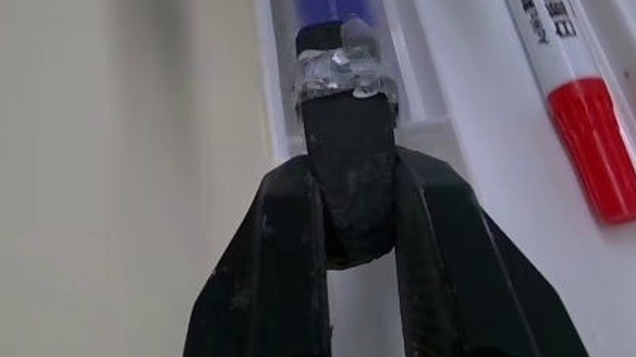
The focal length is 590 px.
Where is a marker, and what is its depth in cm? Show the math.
Location: (560, 54)
Opposite edges: (520, 32), (571, 12)
Apparent size = sqrt((571 - 520)**2 + (32 - 12)**2) = 55 px
Real size ~ 1.3 cm
Depth = focal length * real size / apparent size = 590 * 1.3 / 55 = 13.9 cm
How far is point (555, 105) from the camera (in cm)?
13.7
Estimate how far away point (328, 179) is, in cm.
9.0
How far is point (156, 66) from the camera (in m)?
0.158
